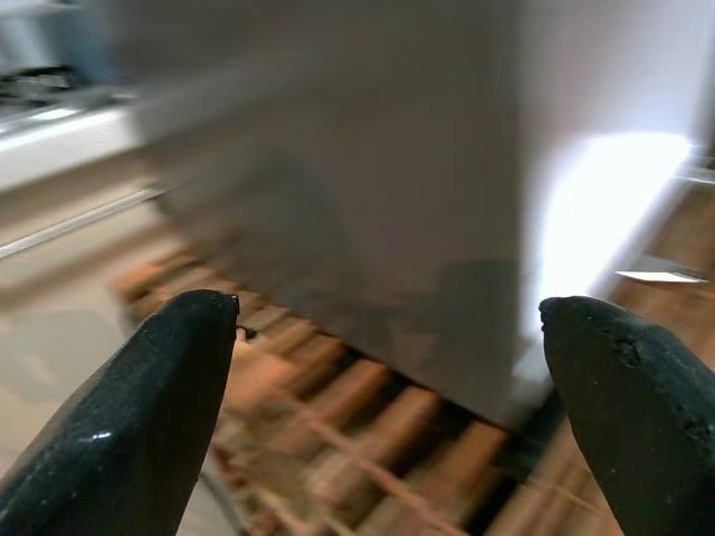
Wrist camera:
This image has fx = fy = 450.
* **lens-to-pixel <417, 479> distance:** 0.250 metres.
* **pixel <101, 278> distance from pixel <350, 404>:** 0.335 metres.
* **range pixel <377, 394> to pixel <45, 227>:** 0.358 metres.
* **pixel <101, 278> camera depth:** 0.480 metres.
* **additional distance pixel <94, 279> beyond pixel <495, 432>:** 0.214 metres.
